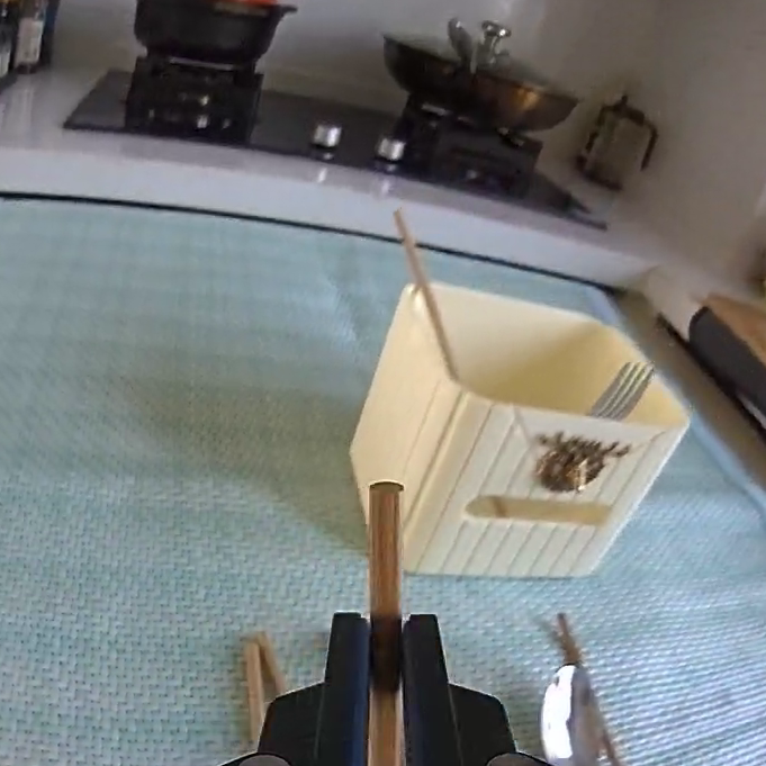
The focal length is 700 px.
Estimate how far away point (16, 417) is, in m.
0.399
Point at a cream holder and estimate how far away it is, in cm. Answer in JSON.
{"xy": [502, 434], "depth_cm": 33.8}
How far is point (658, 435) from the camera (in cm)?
35.8
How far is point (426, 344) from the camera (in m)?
0.356
